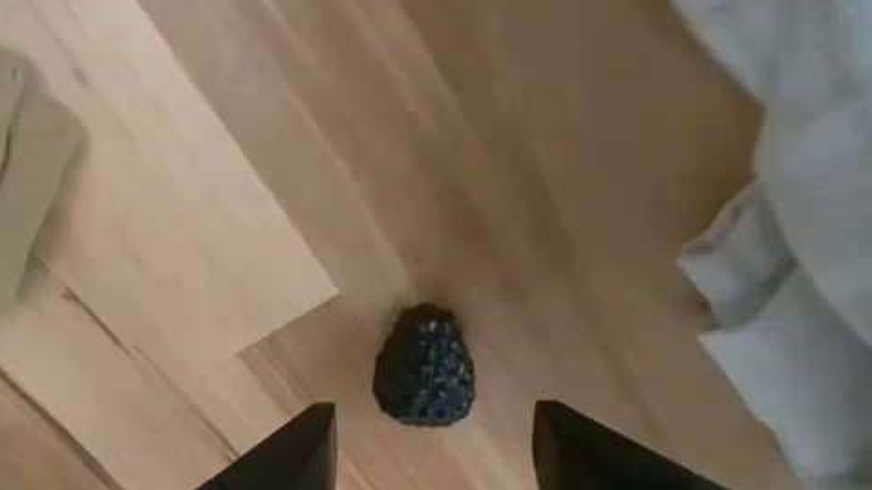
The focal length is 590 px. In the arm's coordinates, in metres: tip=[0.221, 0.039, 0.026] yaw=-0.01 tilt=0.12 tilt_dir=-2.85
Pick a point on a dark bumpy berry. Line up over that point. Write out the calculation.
Dark bumpy berry: at (426, 366)
Spot straight below the gripper: (446, 370)
Gap right in the image ≈ -0.004 m
Gap up in the image ≈ 0.001 m
Image right, in the arm's axes = (cos(yaw), sin(yaw)) = (cos(-0.01), sin(-0.01)) = (1.000, -0.010)
Image up, in the arm's axes = (-sin(yaw), cos(yaw)) = (0.010, 1.000)
Move = gap right * image right + gap up * image up = -0.004 * (1.000, -0.010) + 0.001 * (0.010, 1.000) = (-0.004, 0.001) m
New position = tip + move = (0.221, 0.039) + (-0.004, 0.001) = (0.217, 0.040) m
Distance to move = sqrt((-0.004)^2 + 0.001^2) = 0.004 m
Already lined up (within 0.02 m)? 0.004 < 0.02, so yes
